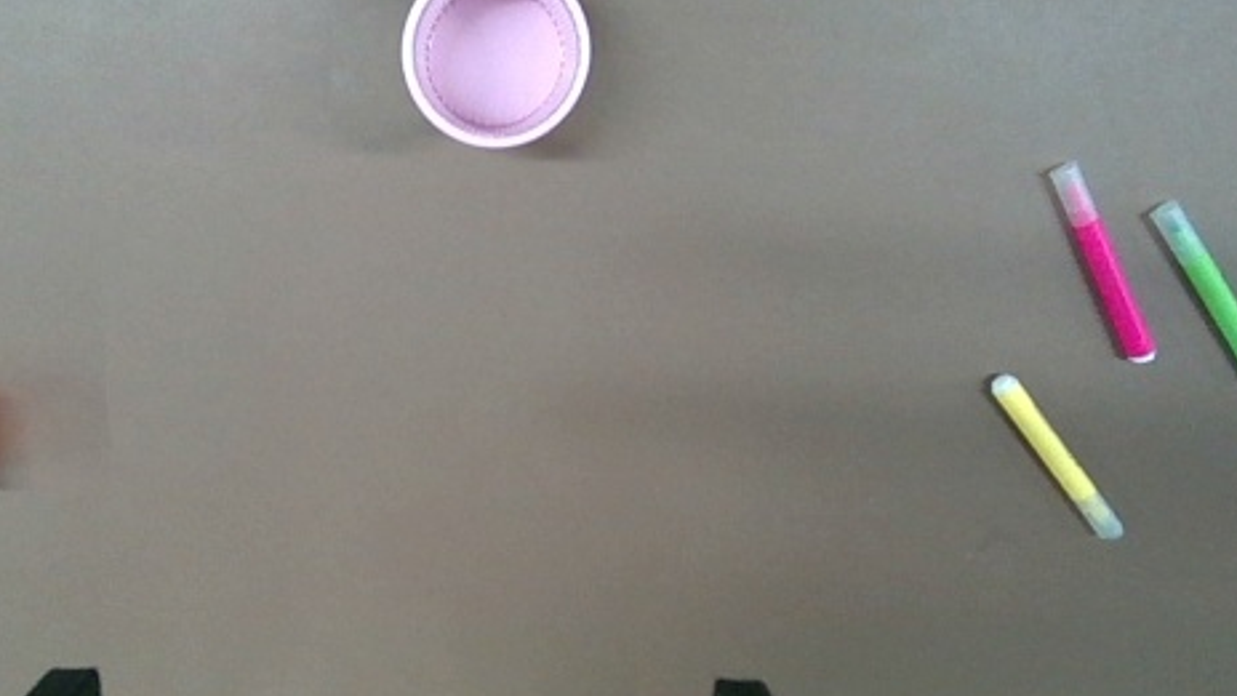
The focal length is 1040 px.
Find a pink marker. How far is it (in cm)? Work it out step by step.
Pixel: (1094, 244)
Endpoints: (1061, 165), (1144, 361)
Span in pixels = sqrt((1144 - 1061)^2 + (361 - 165)^2) = 213 px
Actual span: about 13.1 cm
Depth = focal length * actual span / span in pixels = 1040 * 13.1 / 213 = 64.0 cm
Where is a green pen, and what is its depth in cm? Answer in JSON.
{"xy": [1171, 220], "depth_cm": 59.6}
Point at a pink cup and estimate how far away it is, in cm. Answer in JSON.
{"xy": [497, 33], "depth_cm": 56.9}
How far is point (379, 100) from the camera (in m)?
0.592
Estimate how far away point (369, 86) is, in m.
0.591
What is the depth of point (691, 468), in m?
0.646
